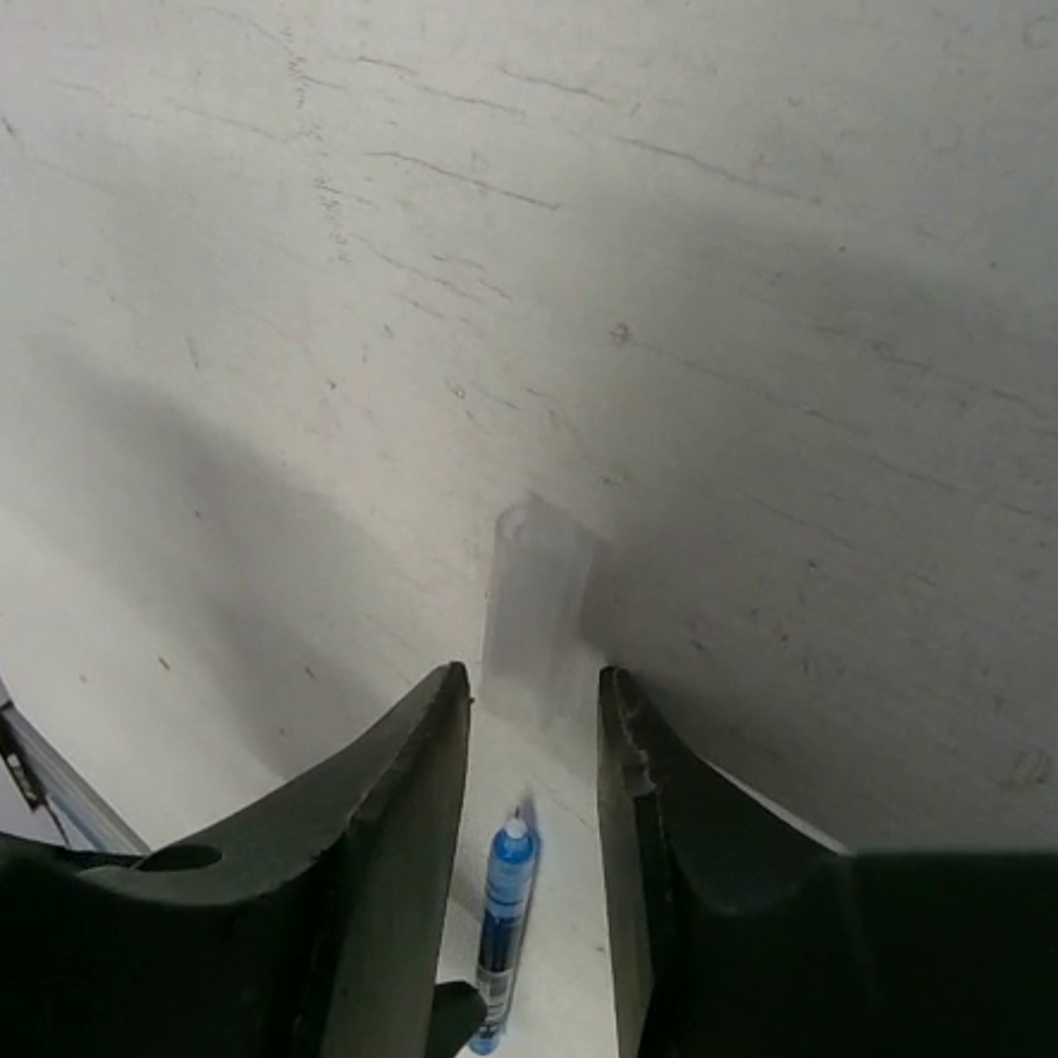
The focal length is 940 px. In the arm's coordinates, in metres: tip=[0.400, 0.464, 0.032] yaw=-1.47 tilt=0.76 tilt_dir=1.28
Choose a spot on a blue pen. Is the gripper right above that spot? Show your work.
Blue pen: at (514, 846)
Where the gripper would land: (568, 665)
Gap right in the picture ≈ -0.012 m
Gap up in the picture ≈ -0.054 m
Picture right, in the arm's axes = (cos(yaw), sin(yaw)) = (cos(-1.47), sin(-1.47)) = (0.101, -0.995)
Picture up, in the arm's axes = (-sin(yaw), cos(yaw)) = (0.995, 0.101)
Move = gap right · picture right + gap up · picture up = -0.012 · (0.101, -0.995) + (-0.054) · (0.995, 0.101) = (-0.055, 0.006) m
Target = tip + move = (0.400, 0.464) + (-0.055, 0.006) = (0.345, 0.470) m
Length of the move = √((-0.055)² + 0.006²) = 0.055 m
Lined up (within 0.02 m)? 0.055 ≥ 0.02, so no
